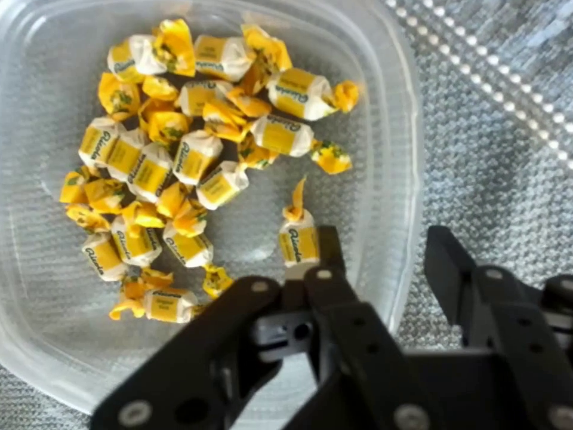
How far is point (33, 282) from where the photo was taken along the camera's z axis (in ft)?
0.65

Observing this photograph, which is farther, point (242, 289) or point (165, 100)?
point (165, 100)

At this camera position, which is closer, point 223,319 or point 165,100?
point 223,319

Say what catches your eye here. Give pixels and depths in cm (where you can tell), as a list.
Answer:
- blue towel (477, 197): 17.6 cm
- candy (190, 154): 18.7 cm
- clear plastic container (412, 156)

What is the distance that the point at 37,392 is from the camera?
25.5cm

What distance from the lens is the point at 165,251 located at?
215 mm

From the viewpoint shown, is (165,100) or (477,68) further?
(165,100)

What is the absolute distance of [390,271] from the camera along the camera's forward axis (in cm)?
19.1

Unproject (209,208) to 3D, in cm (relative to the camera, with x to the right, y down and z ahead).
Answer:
(-3.3, -0.3, 19.1)

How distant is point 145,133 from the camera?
7.85 inches

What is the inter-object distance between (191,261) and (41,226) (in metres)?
0.07

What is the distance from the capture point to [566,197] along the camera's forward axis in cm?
16.7

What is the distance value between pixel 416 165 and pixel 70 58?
0.15m

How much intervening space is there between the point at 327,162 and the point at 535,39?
90 millimetres

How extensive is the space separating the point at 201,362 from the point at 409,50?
0.458 feet

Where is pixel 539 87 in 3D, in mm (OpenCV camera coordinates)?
(96, -48, 162)

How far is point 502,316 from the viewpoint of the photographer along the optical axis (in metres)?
0.10

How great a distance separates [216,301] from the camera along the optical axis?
114 mm
